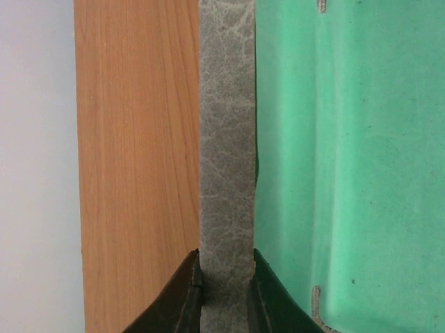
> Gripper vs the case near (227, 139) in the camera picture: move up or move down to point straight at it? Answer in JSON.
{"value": "up"}
